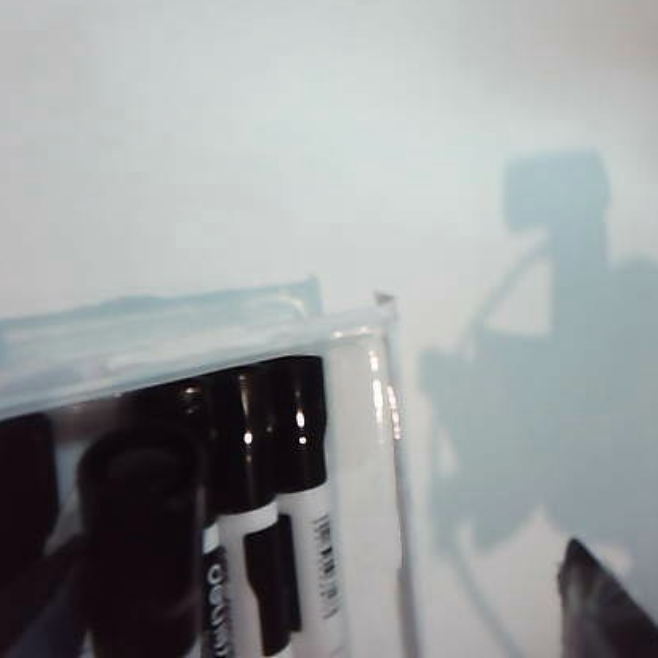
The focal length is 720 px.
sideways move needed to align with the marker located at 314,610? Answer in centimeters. left 1.0
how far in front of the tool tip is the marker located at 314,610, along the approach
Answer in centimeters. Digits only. 4.7
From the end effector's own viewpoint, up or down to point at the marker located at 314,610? down
